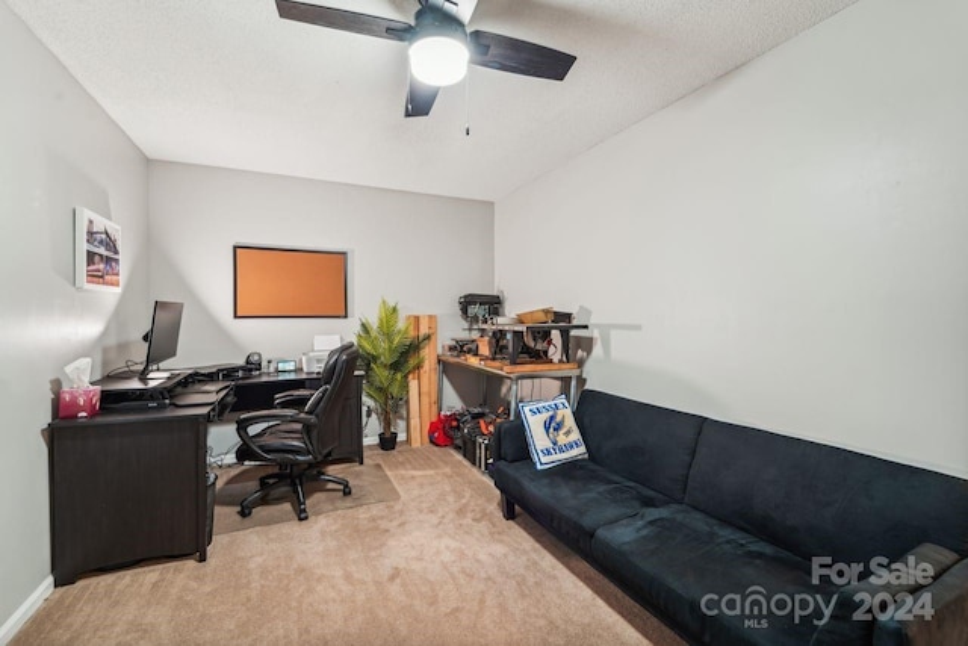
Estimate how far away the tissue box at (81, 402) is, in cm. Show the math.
Edge pixels: (57, 402), (100, 402)
Real size ≈ 21.1 cm
Size in the image = 100 - 57 = 43 px
Focal length ≈ 430 px
Distance from the camera = focal length * real size / size in the image = 430 * 21.1 / 43 = 211.0 cm
